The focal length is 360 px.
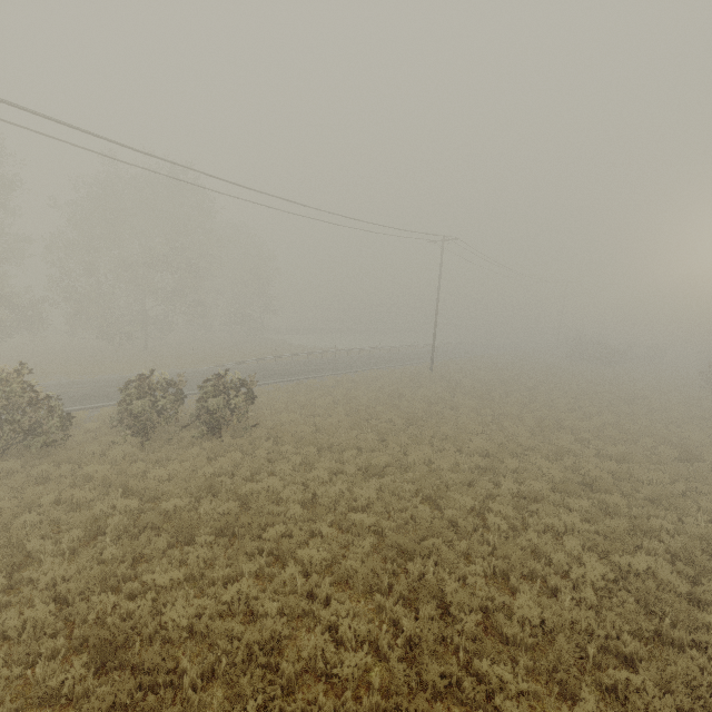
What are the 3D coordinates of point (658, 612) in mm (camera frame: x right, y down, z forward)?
(5863, 4977, 6910)

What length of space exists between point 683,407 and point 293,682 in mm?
27939

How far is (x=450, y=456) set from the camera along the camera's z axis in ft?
43.4

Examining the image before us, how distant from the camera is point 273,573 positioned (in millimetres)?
7691

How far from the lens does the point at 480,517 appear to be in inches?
390

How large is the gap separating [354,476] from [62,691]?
8153mm

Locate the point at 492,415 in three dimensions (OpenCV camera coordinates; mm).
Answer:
(7441, 3250, 19438)

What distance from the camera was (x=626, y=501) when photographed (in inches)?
420

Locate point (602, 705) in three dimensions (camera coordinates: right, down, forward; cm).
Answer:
(353, 501, 510)

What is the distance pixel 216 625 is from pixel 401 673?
10.1ft

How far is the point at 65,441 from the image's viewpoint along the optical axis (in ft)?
42.4

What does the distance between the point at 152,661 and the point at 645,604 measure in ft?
30.2

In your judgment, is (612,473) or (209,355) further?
(209,355)

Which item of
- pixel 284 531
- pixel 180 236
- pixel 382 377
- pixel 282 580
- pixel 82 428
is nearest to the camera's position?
pixel 282 580

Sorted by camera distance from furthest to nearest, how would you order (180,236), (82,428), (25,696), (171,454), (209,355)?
(209,355) → (180,236) → (82,428) → (171,454) → (25,696)

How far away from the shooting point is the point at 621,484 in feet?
40.9

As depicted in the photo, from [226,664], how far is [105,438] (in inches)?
441

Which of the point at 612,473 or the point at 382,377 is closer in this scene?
the point at 612,473

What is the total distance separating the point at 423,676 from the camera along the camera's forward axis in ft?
17.7

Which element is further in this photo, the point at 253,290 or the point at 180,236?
the point at 253,290

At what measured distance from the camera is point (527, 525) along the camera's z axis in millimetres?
10008
